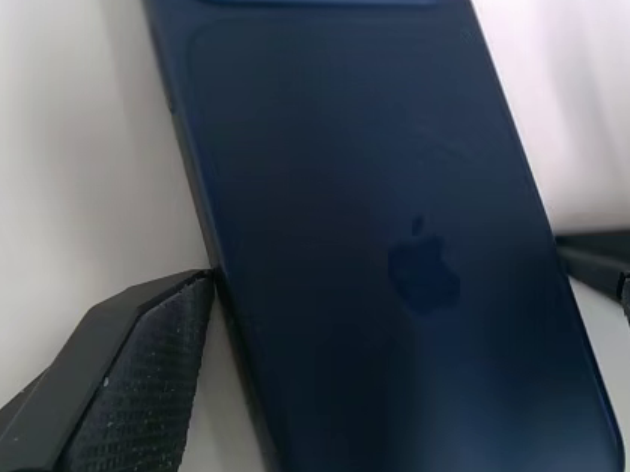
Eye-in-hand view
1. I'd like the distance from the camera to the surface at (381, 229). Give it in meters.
Depth: 0.105 m.
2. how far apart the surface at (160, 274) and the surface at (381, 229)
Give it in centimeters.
Approximately 3.8 cm.
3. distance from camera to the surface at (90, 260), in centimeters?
Somewhere near 9.9 cm.
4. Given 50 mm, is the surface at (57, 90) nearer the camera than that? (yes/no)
no
